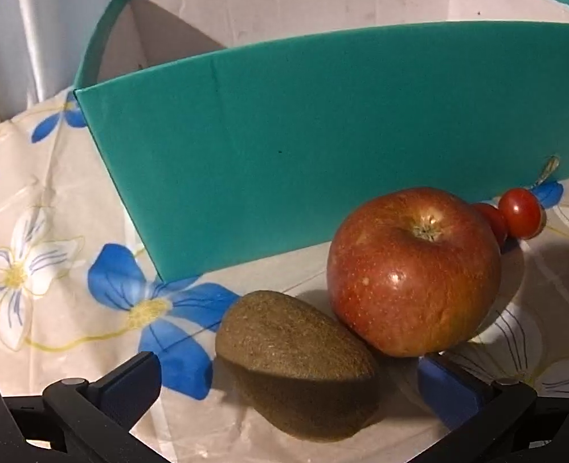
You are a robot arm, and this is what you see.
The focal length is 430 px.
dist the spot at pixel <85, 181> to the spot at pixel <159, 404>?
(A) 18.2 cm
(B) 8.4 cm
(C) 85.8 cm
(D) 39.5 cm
(A)
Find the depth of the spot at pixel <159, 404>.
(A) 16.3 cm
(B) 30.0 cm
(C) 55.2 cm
(A)
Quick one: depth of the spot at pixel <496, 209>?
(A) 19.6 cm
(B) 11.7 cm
(A)
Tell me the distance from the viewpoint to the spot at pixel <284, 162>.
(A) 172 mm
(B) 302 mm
(A)
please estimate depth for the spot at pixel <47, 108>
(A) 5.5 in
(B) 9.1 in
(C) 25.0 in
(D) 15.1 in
(D)
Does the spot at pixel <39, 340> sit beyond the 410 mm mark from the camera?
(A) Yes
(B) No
(B)
